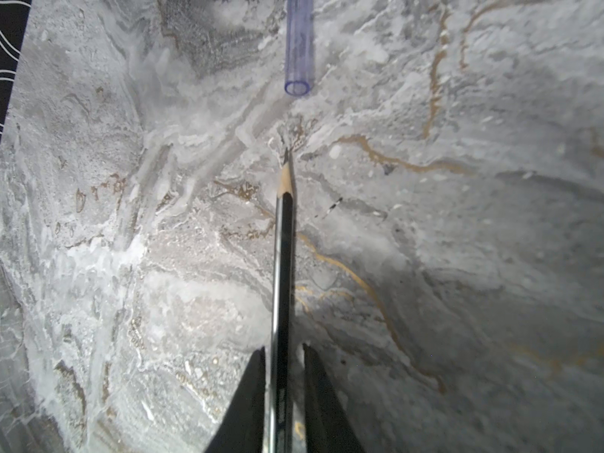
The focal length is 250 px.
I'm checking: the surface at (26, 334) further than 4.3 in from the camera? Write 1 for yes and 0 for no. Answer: 1
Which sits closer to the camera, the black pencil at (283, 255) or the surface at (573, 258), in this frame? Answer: The surface at (573, 258)
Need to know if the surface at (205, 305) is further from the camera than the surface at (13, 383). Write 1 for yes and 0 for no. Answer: 0
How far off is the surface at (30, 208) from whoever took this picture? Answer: 7.5 in
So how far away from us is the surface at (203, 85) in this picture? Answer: 5.0 in
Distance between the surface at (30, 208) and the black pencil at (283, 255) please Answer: 9.0 in
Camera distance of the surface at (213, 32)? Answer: 5.0 in
